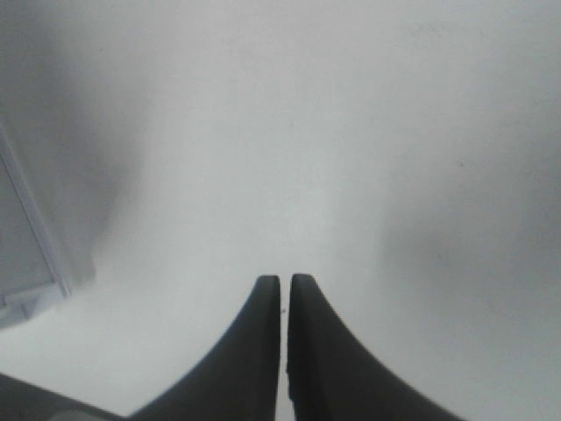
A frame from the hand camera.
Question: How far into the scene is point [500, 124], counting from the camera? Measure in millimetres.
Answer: 186

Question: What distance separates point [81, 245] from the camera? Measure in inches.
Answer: 10.1

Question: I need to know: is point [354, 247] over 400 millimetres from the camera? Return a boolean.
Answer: False

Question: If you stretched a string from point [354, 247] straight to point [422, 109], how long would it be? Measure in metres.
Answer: 0.070

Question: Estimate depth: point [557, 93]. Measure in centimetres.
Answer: 17.9

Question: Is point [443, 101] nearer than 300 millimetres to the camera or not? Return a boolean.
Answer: True

